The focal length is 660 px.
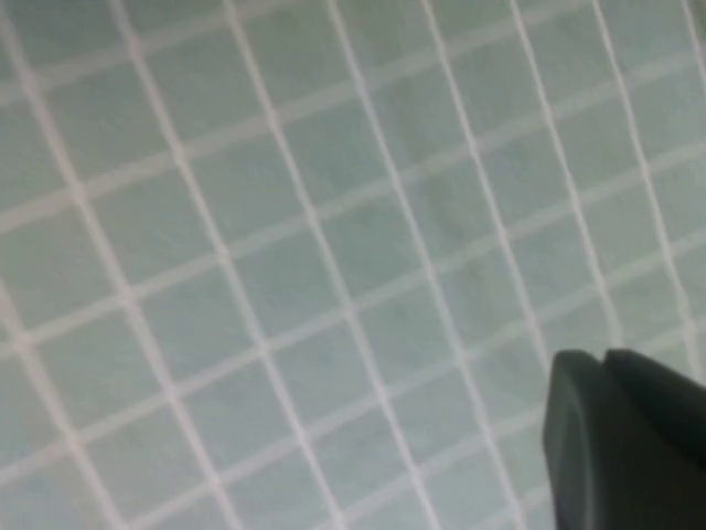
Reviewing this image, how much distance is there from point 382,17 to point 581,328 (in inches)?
7.08

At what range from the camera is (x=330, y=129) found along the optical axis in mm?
291

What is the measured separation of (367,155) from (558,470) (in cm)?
20.6

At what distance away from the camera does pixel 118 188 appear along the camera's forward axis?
0.269 m

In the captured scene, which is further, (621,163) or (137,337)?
(621,163)

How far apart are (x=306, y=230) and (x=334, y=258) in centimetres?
1.8

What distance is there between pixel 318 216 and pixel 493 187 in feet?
0.283

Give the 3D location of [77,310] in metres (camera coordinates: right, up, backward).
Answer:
(-0.107, -0.015, -0.269)

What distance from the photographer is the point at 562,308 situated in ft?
1.093

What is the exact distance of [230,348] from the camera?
0.288 m

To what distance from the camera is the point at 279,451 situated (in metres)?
0.299

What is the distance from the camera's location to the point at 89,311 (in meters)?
0.271

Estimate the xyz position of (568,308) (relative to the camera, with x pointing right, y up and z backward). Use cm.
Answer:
(11.2, -1.8, -33.4)

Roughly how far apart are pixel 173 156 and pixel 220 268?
0.050m

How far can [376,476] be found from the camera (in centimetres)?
31.6

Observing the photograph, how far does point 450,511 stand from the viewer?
332 millimetres

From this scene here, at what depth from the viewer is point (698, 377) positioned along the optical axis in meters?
0.365

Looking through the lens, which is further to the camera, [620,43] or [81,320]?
[620,43]

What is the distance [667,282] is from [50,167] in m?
0.300

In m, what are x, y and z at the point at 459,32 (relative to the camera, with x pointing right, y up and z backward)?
(0.052, 0.109, -0.303)
